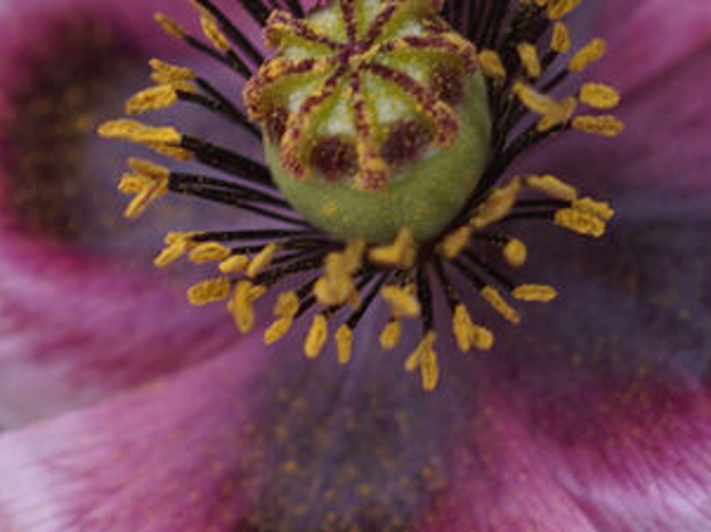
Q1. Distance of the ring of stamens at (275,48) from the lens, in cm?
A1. 20.7 cm.

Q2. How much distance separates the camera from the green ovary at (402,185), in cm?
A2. 20.4 cm.

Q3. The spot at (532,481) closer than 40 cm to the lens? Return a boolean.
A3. True

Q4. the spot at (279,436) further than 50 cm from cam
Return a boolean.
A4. False

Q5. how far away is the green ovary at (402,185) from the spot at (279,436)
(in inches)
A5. 0.8 in.

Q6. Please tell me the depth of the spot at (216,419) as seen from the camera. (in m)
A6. 0.213 m.

